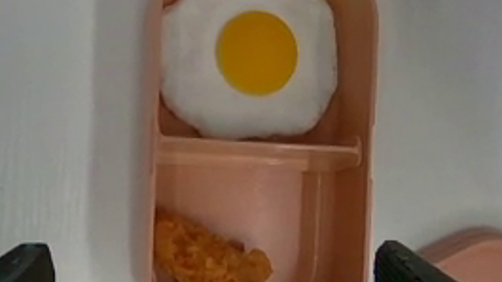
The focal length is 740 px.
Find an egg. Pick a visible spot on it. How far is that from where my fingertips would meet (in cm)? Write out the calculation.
Where the fingertips would meet: at (207, 261), depth ≈ 14.9 cm
Egg: at (251, 33), depth ≈ 34.9 cm
Ahead = object depth − fingertip depth = 34.9 − 14.9 = 20.0 cm
Right of the fingertips ≈ 2.2 cm
Down from the fingertips ≈ -8.2 cm
Distance = √(ahead² + right² + down²) = √(20.0² + 2.2² + (-8.2)²) = 21.7 cm
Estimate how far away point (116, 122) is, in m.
0.35
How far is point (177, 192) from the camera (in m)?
0.35
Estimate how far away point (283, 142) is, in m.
0.36
